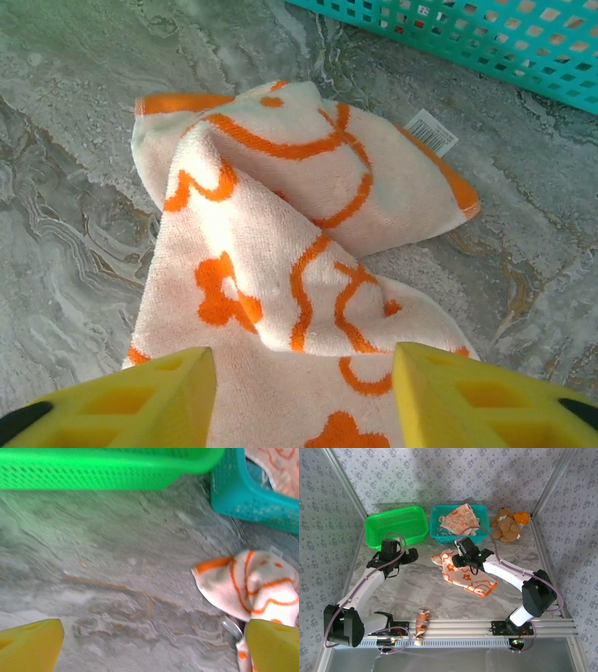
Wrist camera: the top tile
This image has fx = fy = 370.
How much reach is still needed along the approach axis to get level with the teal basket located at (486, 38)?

14.5 centimetres.

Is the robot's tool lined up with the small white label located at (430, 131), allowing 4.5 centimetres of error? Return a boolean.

False

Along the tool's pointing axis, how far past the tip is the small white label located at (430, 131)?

Roughly 16.2 centimetres.

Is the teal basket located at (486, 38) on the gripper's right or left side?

Pretty sure it's right.

